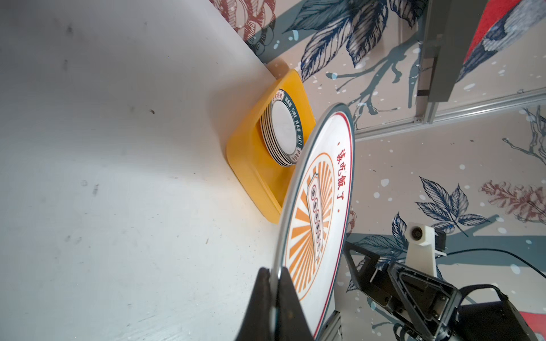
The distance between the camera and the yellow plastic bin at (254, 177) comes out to 13 inches.
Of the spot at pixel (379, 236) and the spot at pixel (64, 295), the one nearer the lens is the spot at pixel (64, 295).
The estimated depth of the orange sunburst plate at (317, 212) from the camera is 7 inches.
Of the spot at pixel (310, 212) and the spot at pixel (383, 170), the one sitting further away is the spot at pixel (383, 170).
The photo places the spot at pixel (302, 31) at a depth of 18 inches.
